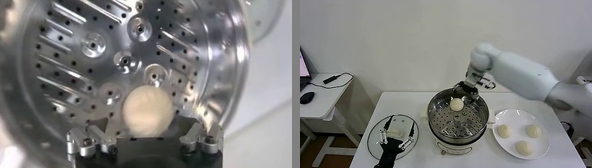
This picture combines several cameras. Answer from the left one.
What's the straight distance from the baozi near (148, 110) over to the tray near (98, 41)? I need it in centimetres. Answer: 11.8
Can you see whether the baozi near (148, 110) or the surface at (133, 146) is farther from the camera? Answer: baozi near (148, 110)
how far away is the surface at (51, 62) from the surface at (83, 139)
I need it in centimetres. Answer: 14.5
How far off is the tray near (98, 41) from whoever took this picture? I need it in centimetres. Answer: 26.1
